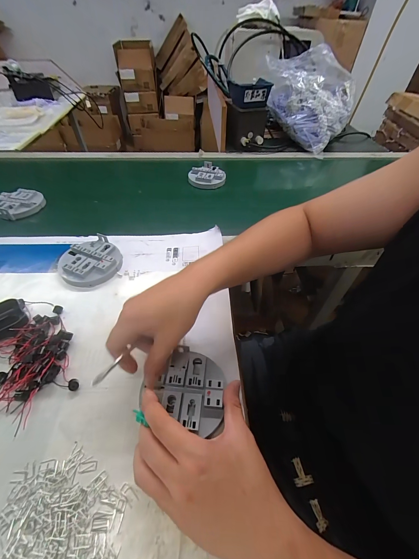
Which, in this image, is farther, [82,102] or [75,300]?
[82,102]

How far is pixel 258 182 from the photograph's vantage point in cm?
90.5

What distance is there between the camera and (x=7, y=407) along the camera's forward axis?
28.2 cm

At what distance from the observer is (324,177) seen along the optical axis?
0.908m

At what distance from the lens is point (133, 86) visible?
1.975 meters

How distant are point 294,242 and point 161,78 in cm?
232.8

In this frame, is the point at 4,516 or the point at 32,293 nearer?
the point at 4,516

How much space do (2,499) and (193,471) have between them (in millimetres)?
195

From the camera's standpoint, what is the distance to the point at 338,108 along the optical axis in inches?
31.01

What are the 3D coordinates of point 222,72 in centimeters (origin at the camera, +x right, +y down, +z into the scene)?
(5.5, -86.0, 100.9)

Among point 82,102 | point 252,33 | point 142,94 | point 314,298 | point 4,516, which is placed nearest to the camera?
point 4,516

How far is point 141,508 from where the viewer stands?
231 millimetres

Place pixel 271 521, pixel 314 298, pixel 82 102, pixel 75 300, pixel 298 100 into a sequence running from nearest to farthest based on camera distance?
pixel 271 521 < pixel 75 300 < pixel 314 298 < pixel 298 100 < pixel 82 102

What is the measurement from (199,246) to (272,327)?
0.509m

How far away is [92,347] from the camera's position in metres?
0.330

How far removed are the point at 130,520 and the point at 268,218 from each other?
1.237ft

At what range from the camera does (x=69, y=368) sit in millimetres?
319

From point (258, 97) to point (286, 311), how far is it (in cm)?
86.2

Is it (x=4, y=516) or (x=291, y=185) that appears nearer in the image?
(x=4, y=516)

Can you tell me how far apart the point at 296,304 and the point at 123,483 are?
41.90 inches

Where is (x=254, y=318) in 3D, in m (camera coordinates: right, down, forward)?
(0.156, 0.135, 0.833)

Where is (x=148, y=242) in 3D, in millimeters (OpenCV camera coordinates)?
(-122, -75, 486)

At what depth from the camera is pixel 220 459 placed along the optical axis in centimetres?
20.8
